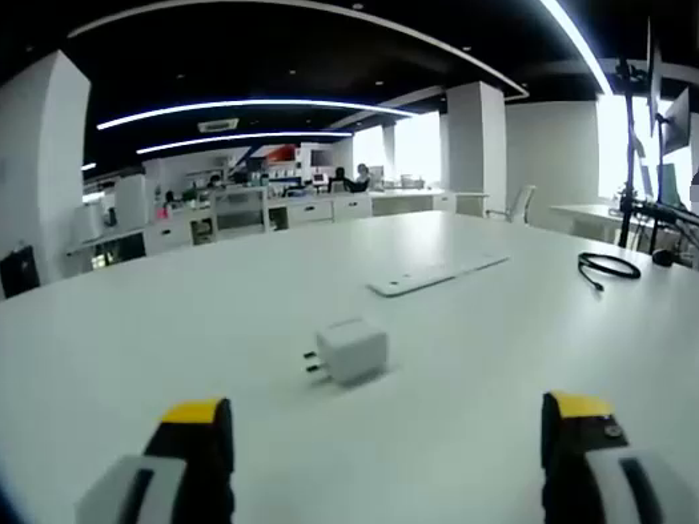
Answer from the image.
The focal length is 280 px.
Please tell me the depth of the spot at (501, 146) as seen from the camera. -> About 4.01 m.
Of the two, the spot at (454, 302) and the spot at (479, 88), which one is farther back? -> The spot at (479, 88).
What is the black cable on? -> The black cable is on the white table.
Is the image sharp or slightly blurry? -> Slightly blurry
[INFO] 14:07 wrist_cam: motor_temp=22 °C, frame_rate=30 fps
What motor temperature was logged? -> 22 °C
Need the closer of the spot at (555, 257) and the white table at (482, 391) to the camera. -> The white table at (482, 391).
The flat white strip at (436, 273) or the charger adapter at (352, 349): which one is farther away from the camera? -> The flat white strip.
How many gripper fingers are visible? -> Two
